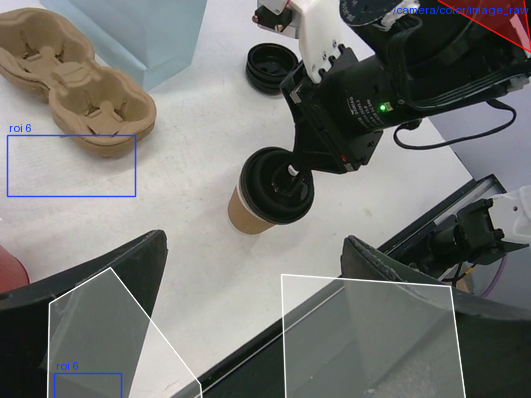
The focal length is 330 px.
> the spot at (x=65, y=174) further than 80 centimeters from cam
no
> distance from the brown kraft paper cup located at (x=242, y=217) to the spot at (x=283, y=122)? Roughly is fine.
roughly 24 centimeters
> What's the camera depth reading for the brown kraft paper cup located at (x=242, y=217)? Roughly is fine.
roughly 41 centimeters
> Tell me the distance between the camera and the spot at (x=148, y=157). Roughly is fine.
roughly 45 centimeters
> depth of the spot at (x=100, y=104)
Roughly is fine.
roughly 43 centimeters
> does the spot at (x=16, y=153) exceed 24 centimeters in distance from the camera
yes
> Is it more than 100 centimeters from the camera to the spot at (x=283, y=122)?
no
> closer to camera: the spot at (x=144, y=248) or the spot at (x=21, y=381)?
the spot at (x=21, y=381)
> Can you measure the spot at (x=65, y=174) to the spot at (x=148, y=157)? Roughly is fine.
roughly 10 centimeters
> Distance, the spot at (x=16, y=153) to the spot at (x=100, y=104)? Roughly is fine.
roughly 12 centimeters
